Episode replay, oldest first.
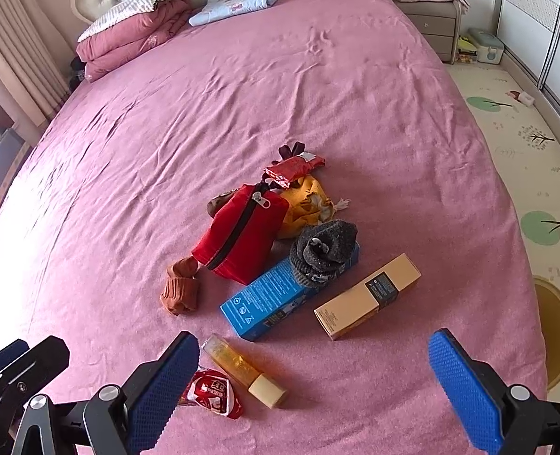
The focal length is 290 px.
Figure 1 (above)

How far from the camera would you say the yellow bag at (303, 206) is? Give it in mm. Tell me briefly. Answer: Looks like 345 millimetres.
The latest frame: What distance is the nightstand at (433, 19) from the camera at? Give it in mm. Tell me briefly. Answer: Roughly 1160 millimetres from the viewpoint.
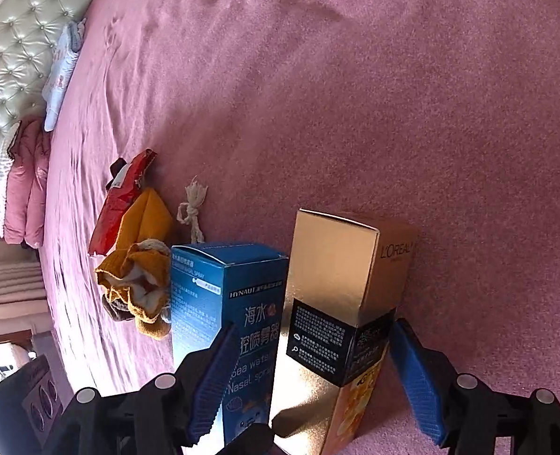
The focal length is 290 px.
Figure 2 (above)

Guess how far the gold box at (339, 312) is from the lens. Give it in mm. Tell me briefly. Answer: 98 millimetres.
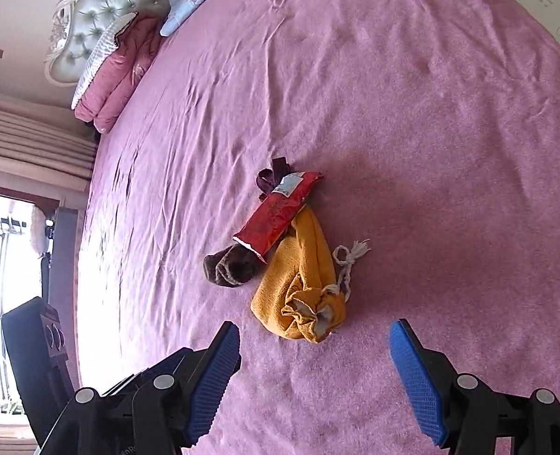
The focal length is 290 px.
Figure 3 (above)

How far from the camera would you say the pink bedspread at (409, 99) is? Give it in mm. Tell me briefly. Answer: Looks like 248 millimetres.
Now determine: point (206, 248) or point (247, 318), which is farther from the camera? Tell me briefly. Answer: It would be point (206, 248).
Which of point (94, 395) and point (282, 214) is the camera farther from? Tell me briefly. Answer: I'd go with point (282, 214).
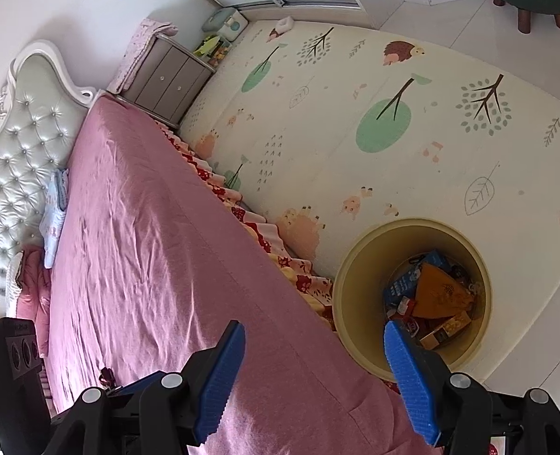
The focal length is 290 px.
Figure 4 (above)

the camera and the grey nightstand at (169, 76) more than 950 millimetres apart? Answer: Yes
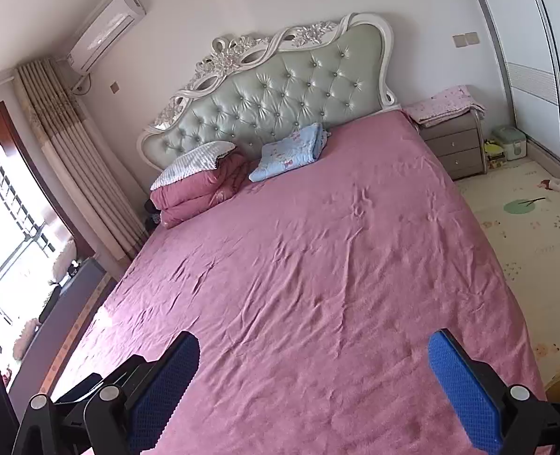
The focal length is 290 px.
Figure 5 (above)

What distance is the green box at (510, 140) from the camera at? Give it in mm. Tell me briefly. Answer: The camera is 1462 millimetres from the green box at (510, 140).
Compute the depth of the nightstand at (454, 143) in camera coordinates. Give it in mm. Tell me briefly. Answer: Maybe 1515 millimetres.
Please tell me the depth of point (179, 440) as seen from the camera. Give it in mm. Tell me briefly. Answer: Depth: 532 millimetres.
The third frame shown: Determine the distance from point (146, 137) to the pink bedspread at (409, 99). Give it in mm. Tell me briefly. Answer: Approximately 798 millimetres.
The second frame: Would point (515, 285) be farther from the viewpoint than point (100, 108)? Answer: No
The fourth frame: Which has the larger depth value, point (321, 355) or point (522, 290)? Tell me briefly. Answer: Point (522, 290), I'd say.
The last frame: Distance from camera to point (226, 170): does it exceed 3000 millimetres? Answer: No
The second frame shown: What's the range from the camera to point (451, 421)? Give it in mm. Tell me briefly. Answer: Around 55 millimetres.
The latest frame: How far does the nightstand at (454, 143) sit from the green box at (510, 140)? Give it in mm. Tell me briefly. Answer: I'd say 507 millimetres.
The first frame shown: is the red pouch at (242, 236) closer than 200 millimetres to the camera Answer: No
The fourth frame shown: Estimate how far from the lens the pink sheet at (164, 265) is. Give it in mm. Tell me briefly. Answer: 438 millimetres.
